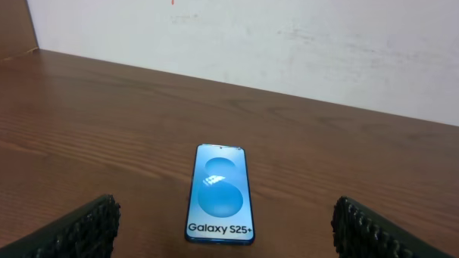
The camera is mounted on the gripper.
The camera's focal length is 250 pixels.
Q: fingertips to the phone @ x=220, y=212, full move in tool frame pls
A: 8 millimeters left / 145 millimeters down / 136 millimeters forward.
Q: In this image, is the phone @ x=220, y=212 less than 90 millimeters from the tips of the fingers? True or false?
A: False.
